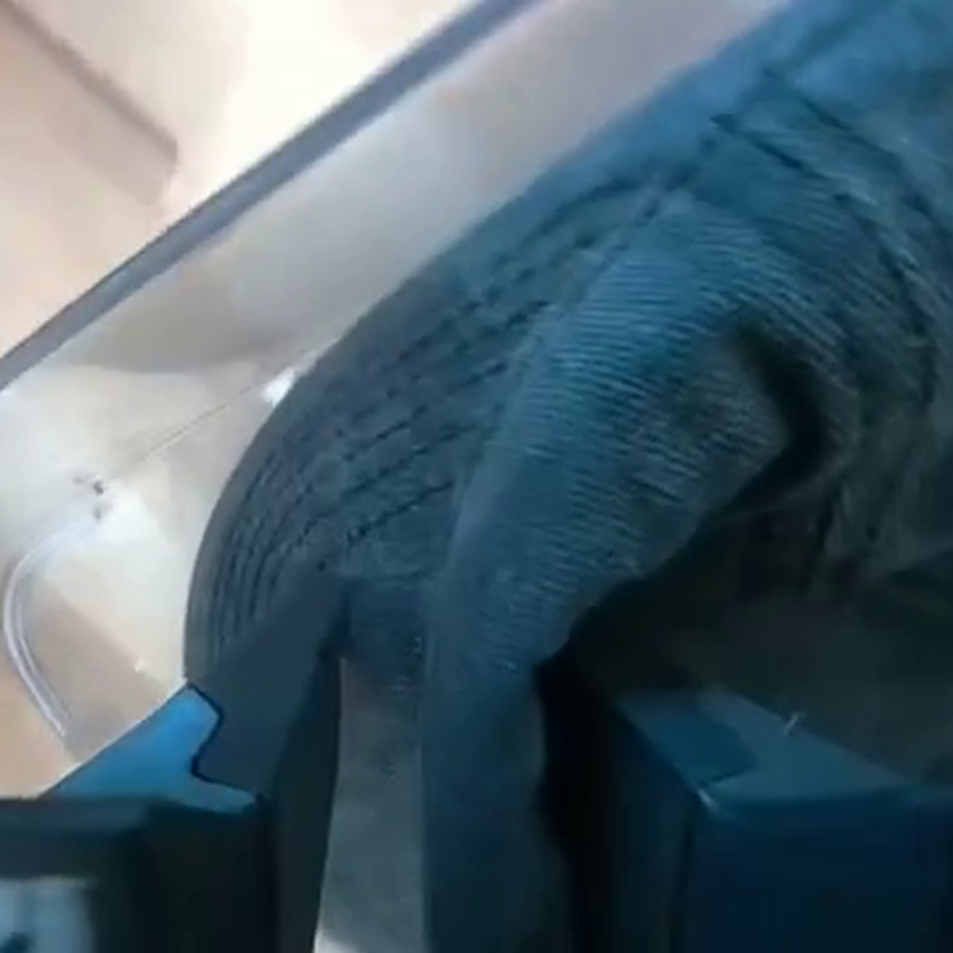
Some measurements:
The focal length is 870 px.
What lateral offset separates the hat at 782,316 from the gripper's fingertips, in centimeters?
Right by 3.1 centimeters.
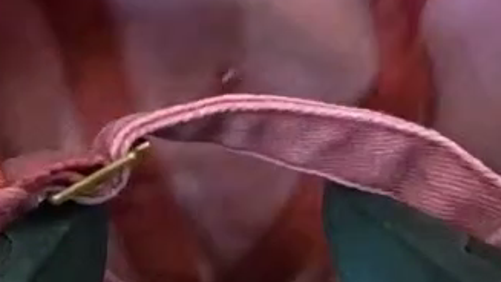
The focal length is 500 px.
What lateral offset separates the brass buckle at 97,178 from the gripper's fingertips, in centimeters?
Left by 2.4 centimeters.
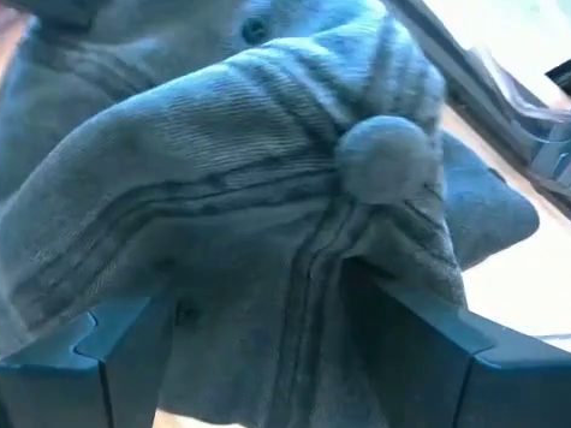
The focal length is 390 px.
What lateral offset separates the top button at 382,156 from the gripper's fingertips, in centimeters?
Right by 2.0 centimeters.
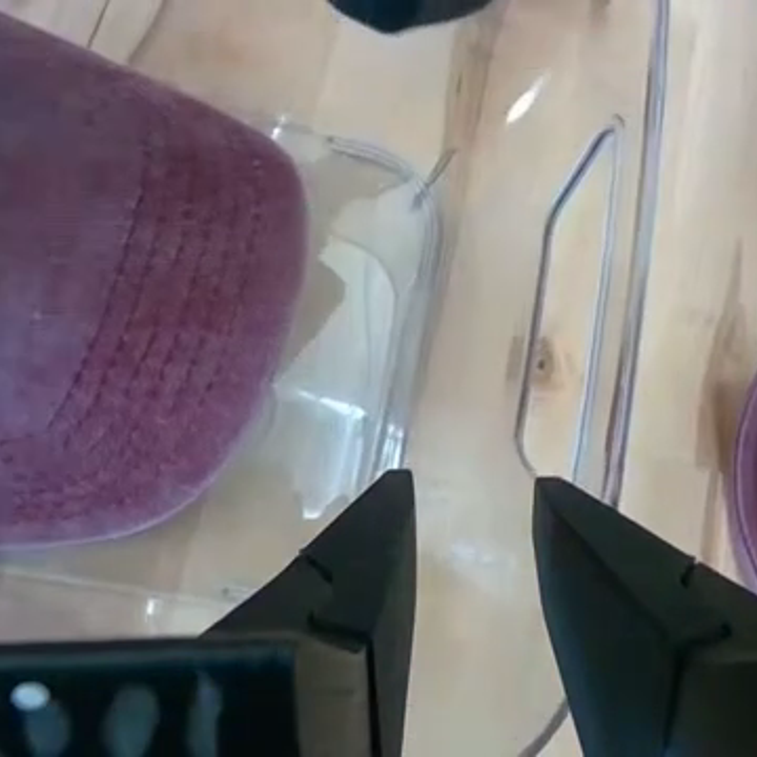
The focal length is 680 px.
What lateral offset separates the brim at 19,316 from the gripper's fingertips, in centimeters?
Left by 9.4 centimeters.
